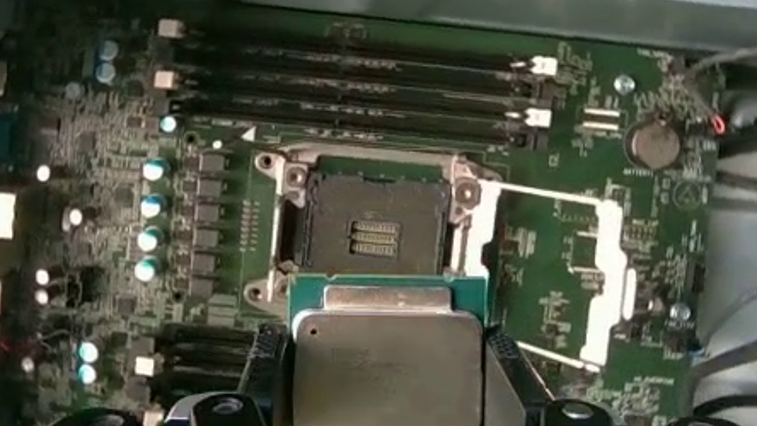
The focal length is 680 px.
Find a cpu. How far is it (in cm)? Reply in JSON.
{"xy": [387, 397], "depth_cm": 14.8}
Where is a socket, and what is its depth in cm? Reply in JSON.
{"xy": [364, 220], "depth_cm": 28.3}
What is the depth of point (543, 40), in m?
0.28
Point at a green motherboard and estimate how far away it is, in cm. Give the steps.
Location: (577, 253)
Edge pixels: (38, 202), (704, 219)
Apparent size = √((704 − 38)² + (219 − 202)²) = 666 px
Real size ≈ 28.2 cm
Distance from the camera = focal length × real size / apparent size = 680 × 28.2 / 666 = 28.8 cm
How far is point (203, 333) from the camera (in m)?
0.28
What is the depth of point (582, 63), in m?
0.28
